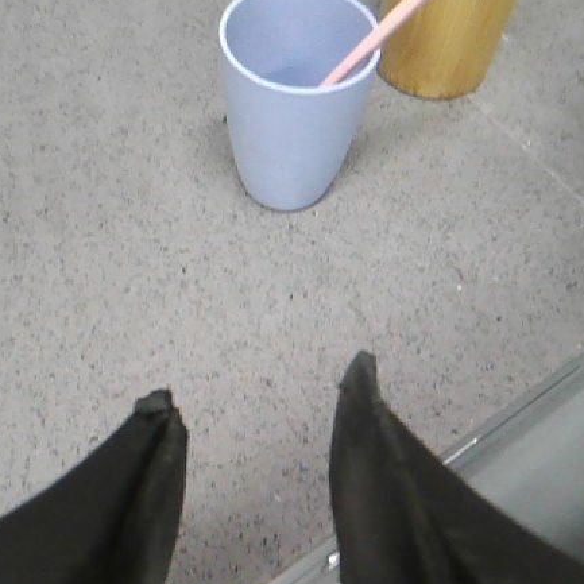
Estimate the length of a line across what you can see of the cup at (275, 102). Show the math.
Real size ≈ 6.8 cm
Edges: (227, 102), (364, 102)
Apparent size = 364 - 227 = 137 px
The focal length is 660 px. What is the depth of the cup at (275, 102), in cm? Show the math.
Depth = focal length × real size / apparent size = 660 × 6.8 / 137 = 32.8 cm
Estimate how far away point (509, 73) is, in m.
0.469
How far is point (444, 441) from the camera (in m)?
0.328
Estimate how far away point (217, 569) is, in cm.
29.2
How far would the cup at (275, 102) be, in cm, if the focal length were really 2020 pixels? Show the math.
Depth = focal length × real size / apparent size = 2020 × 6.8 / 137 = 100.3 cm
